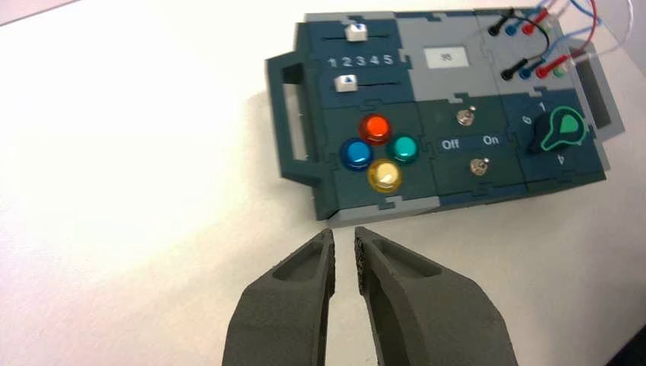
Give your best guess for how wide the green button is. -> 2.4 cm
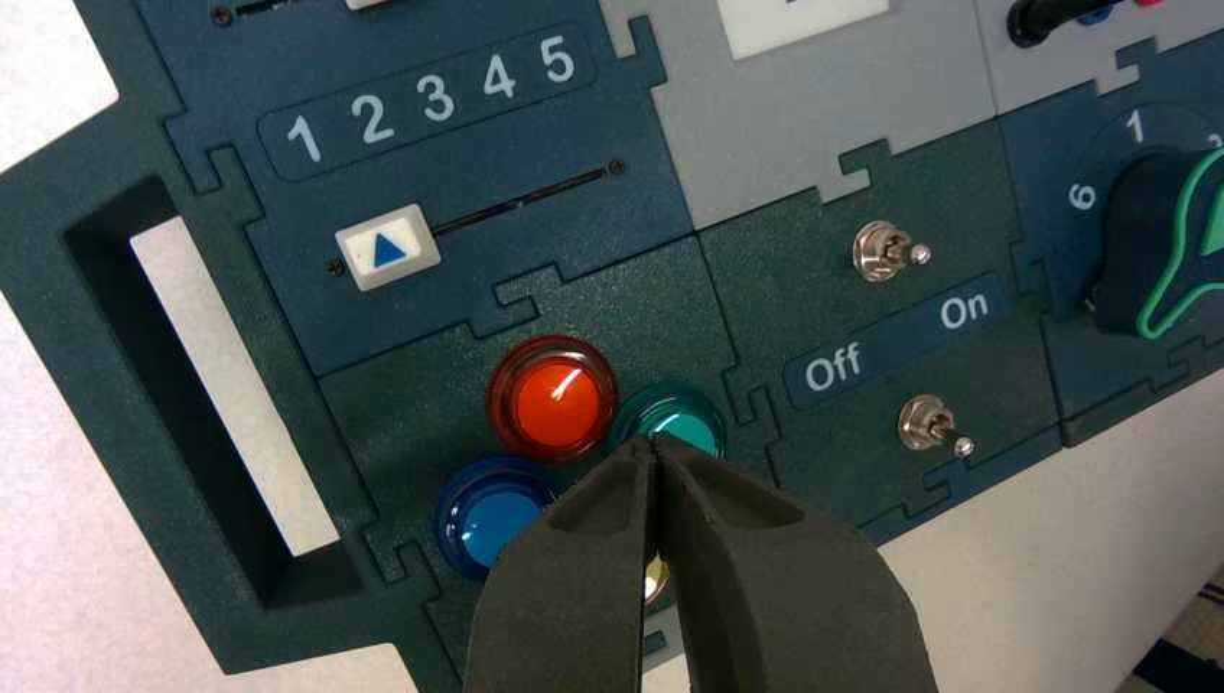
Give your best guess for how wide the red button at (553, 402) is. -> 3.2 cm
